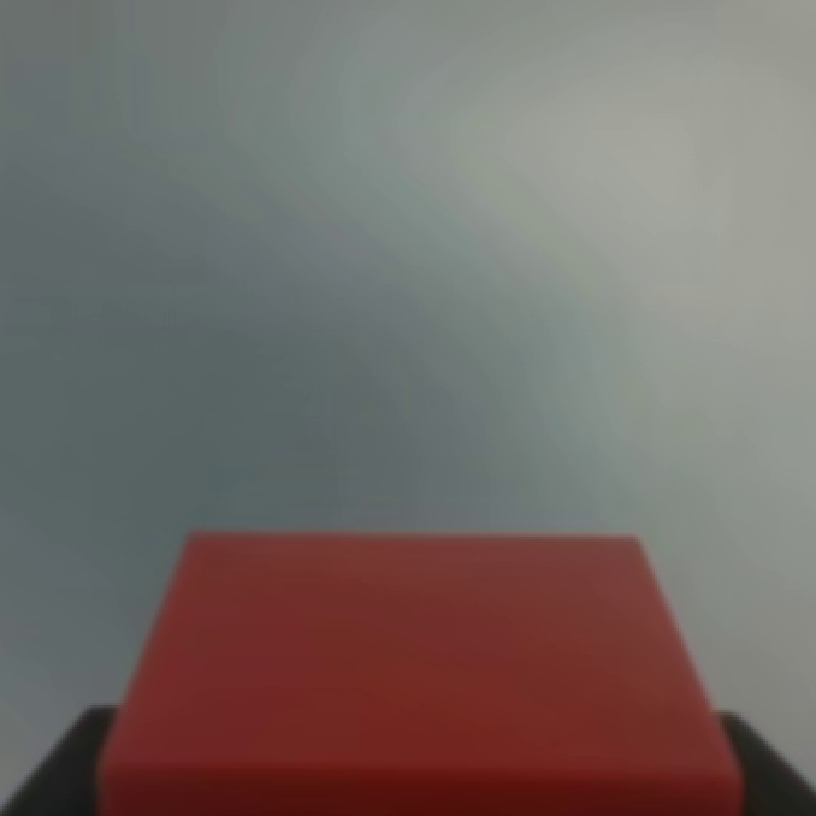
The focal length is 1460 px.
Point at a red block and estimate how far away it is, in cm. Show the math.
Location: (400, 754)
Endpoints: (104, 755), (730, 755)
Span in pixels = 730 - 104 = 626 px
True span ~ 4.1 cm
Depth = focal length * true span / span in pixels = 1460 * 4.1 / 626 = 9.6 cm
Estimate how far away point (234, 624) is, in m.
0.11
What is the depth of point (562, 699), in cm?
10.3
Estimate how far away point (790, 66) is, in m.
0.22
